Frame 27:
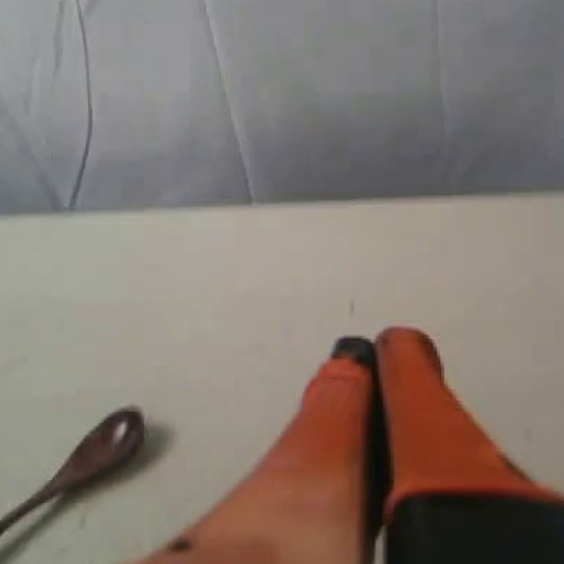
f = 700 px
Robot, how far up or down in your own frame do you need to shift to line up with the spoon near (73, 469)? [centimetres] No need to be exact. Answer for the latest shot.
24 down

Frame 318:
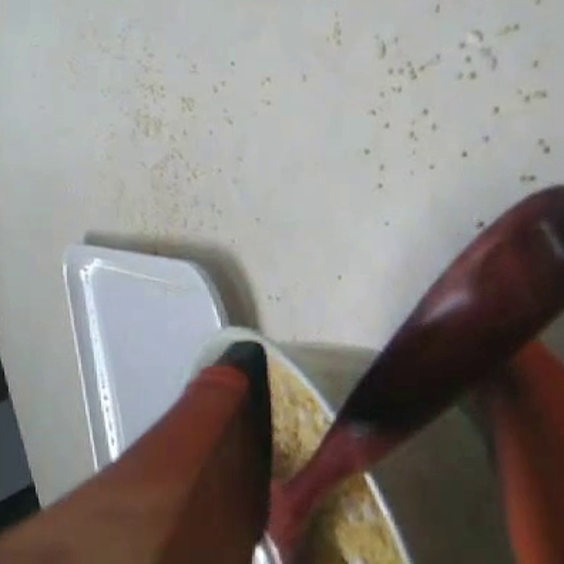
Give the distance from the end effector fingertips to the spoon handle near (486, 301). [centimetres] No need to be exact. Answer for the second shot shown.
4

